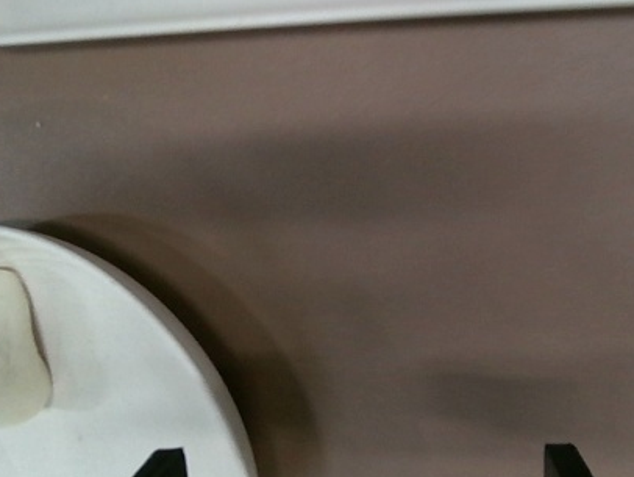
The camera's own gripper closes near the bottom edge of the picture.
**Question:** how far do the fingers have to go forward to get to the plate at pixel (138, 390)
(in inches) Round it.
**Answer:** 3 inches more.

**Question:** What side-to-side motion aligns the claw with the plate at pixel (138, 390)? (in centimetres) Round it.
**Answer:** Roughly 9 centimetres left for the plate at pixel (138, 390).

